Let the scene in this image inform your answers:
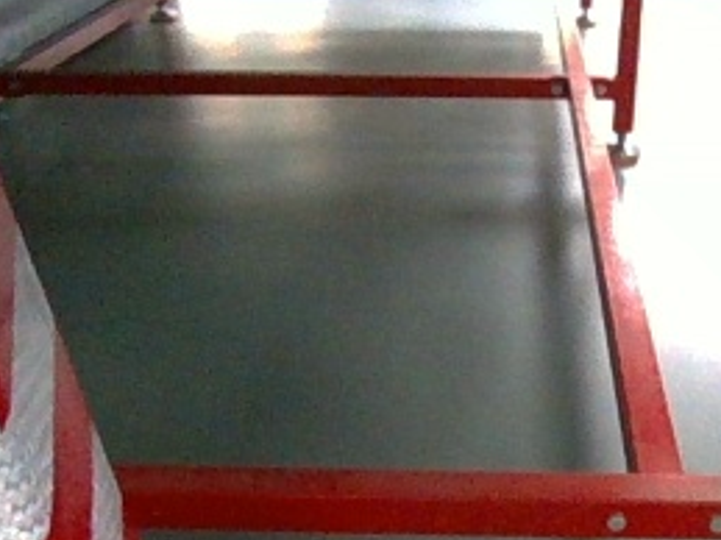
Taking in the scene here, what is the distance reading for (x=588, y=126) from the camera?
1.758 m

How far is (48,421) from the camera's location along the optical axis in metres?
0.584

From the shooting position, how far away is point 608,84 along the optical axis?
6.759ft

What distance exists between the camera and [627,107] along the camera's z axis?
2.026 meters

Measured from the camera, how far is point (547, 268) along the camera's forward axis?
1638 mm
